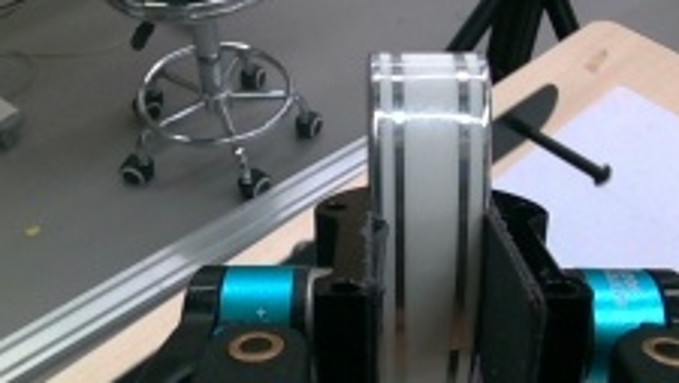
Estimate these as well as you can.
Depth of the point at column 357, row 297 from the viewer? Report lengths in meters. 0.080 m
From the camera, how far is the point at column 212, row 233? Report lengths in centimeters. 124.8 cm
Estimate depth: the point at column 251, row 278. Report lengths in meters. 0.088 m
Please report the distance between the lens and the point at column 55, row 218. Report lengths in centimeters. 127.2 cm
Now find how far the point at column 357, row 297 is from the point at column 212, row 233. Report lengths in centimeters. 119.5 cm
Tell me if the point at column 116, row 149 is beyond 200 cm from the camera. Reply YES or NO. NO
